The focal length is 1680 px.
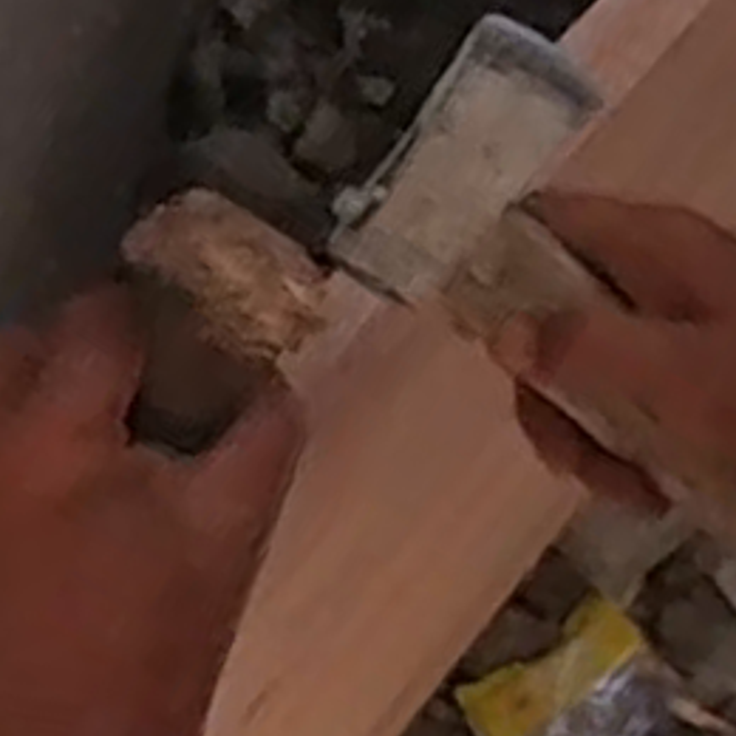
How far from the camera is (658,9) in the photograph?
2.569 feet

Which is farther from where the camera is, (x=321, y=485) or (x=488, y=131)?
(x=321, y=485)

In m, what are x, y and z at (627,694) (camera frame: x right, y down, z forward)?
(0.232, 0.292, 1.538)

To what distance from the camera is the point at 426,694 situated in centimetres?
150.2

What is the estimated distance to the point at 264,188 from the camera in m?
1.678

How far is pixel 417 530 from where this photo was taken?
151.2 cm

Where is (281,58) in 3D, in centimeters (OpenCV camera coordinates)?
(-9.0, -32.3, 173.5)

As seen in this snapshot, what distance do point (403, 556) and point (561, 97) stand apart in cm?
103.5

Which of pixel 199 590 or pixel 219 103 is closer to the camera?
pixel 199 590

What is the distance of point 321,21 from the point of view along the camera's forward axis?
70.09 inches

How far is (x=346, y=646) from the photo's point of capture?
148.4 centimetres

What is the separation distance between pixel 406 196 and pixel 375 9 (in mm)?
1404

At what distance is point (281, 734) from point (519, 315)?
39.43 inches

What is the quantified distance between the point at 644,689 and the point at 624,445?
1.049 meters

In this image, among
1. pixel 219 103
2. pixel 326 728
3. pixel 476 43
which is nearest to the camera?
pixel 476 43

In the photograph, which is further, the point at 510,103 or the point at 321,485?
the point at 321,485

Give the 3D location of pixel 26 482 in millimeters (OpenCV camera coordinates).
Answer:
(-74, 25, 367)

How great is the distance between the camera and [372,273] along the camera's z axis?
499mm

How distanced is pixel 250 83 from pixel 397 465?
44.7 cm

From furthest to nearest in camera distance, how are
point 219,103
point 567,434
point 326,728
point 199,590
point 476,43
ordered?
point 219,103 → point 326,728 → point 567,434 → point 476,43 → point 199,590

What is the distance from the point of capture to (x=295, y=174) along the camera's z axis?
1.693m

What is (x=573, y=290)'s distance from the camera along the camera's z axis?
0.506 metres

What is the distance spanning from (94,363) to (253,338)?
3.8 cm
